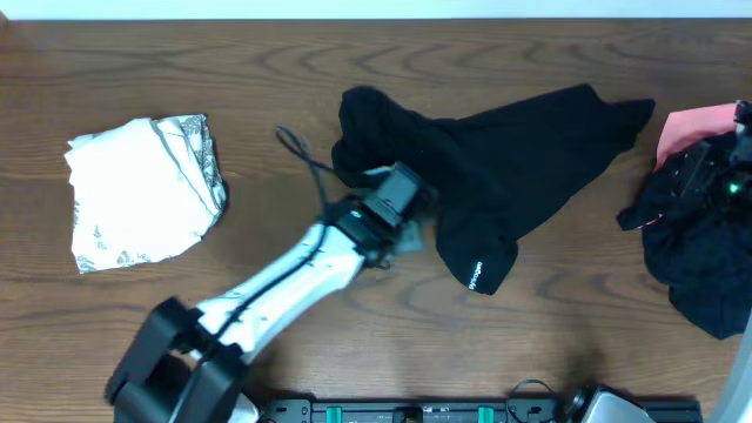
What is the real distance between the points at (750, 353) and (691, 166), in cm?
23.6
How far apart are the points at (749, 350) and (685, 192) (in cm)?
21.9
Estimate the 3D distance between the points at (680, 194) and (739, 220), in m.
0.066
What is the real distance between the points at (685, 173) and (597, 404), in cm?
30.1
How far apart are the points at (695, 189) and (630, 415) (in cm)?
25.9
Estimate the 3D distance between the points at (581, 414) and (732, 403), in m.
0.319
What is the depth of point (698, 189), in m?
0.593
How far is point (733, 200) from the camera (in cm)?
55.0
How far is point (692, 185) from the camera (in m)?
0.592
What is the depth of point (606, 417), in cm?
63.6
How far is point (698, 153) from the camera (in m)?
0.583
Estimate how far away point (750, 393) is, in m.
0.400
